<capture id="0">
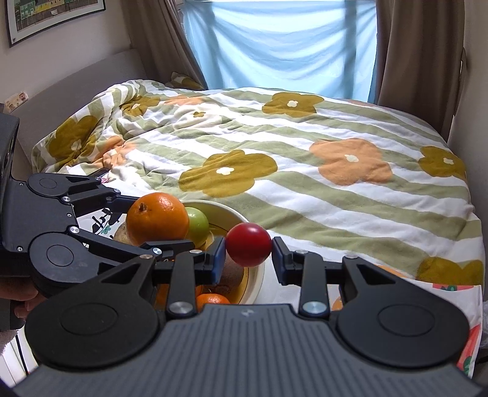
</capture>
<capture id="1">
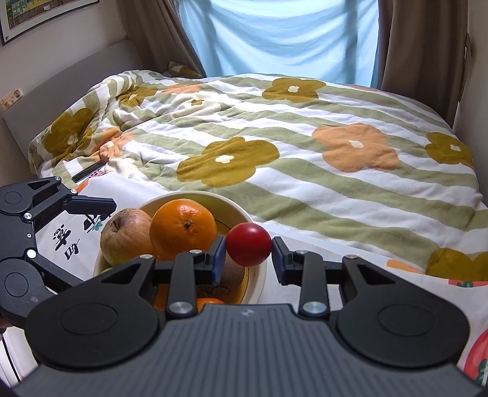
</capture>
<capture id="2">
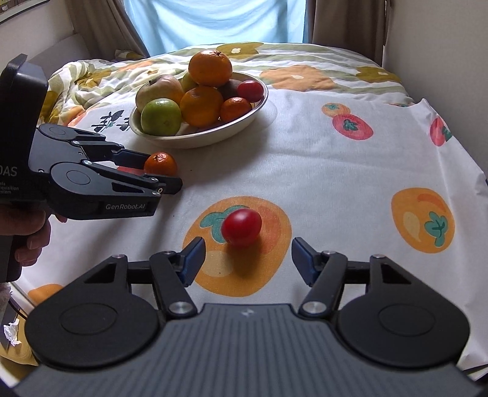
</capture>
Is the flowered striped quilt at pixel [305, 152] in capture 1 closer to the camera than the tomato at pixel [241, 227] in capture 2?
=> Nope.
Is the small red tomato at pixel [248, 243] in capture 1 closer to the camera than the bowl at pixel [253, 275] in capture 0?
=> Yep.
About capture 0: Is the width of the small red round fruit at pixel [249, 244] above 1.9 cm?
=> Yep.
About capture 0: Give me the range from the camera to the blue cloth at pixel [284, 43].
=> About 121.2 cm.
